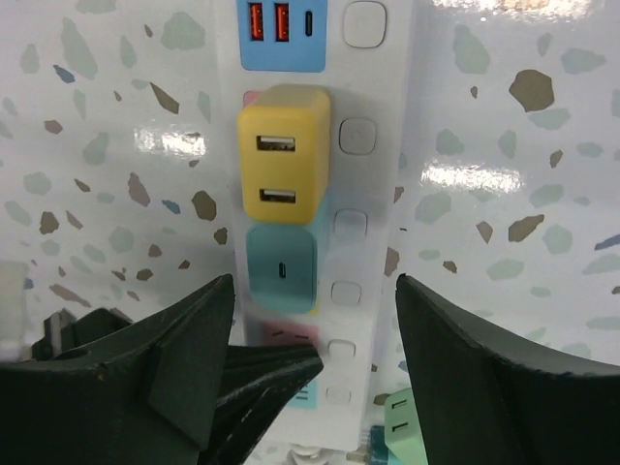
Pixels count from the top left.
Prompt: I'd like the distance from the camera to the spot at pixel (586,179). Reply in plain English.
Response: The spot at pixel (586,179) lies at roughly 0.186 m from the camera.

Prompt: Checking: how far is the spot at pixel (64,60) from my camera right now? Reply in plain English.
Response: The spot at pixel (64,60) sits 0.190 m from the camera.

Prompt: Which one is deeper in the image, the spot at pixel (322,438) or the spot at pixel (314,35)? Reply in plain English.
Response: In terms of distance to the camera, between the spot at pixel (314,35) and the spot at pixel (322,438) the larger belongs to the spot at pixel (322,438).

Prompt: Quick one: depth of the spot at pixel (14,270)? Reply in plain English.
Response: The distance from the camera to the spot at pixel (14,270) is 0.268 m.

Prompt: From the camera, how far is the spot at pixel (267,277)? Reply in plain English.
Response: From where the picture was taken, the spot at pixel (267,277) is about 0.150 m away.

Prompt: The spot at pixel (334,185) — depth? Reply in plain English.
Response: Seen from the camera, the spot at pixel (334,185) lies at a depth of 0.172 m.

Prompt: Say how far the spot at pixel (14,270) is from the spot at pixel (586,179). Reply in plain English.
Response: The 3D distance between the spot at pixel (14,270) and the spot at pixel (586,179) comes to 0.362 m.

